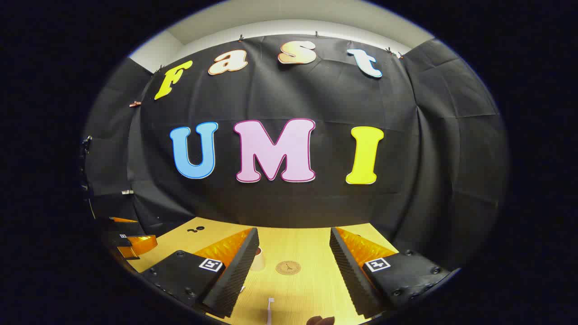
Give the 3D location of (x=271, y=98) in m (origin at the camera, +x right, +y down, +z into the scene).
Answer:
(-0.084, -0.356, 0.597)

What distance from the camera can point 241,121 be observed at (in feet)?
2.007

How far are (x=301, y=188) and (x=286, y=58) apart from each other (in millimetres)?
776

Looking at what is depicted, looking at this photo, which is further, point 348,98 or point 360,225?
point 360,225

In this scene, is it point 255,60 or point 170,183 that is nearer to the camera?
point 255,60

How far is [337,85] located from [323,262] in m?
0.880

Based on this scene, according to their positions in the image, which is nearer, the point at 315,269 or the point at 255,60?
the point at 315,269

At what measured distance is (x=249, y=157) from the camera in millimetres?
640

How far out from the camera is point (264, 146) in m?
0.631

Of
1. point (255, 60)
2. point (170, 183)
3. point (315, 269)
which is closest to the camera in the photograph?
point (315, 269)

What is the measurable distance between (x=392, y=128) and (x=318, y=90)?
441 millimetres

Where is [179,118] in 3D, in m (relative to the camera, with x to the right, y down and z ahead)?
(-0.616, -0.304, 0.594)

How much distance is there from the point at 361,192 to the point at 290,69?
79.4 cm

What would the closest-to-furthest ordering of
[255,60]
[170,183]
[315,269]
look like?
[315,269] → [255,60] → [170,183]

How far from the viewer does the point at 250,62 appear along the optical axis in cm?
56.5

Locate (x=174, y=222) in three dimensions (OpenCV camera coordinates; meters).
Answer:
(-0.779, 0.431, 0.685)

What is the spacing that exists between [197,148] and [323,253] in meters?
0.804

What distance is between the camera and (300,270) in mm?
385

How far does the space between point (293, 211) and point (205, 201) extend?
49.7 cm

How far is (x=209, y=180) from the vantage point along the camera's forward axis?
66.9 centimetres

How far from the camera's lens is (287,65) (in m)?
0.574

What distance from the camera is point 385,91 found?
0.574m

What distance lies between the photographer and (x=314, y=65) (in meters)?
0.563
